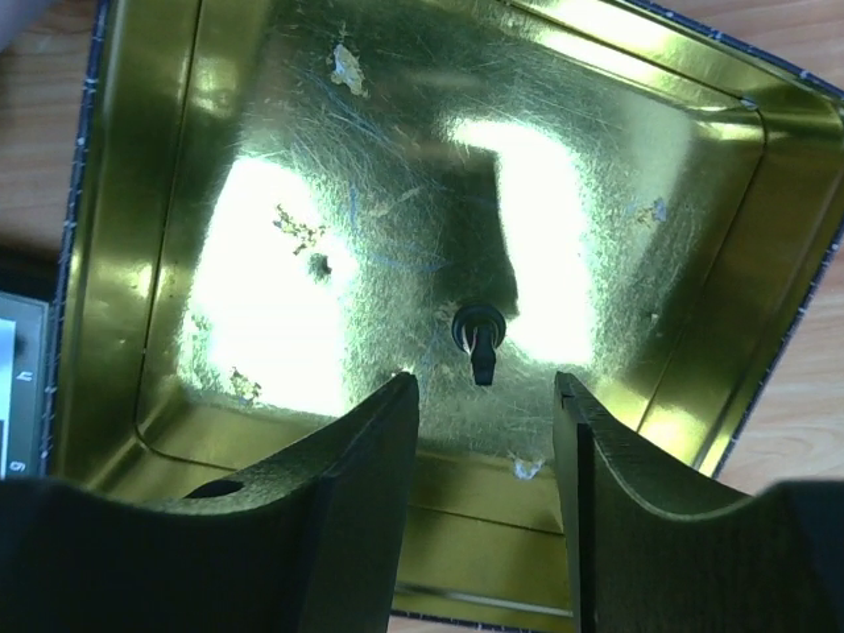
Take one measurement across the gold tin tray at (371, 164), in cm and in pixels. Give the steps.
Real size ≈ 17.0 cm
Edges: (73, 247), (783, 344)
Size in the image = √((783 - 73)² + (344 - 247)²) = 717 px
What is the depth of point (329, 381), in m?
0.190
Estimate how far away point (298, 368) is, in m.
0.188
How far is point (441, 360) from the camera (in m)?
0.192
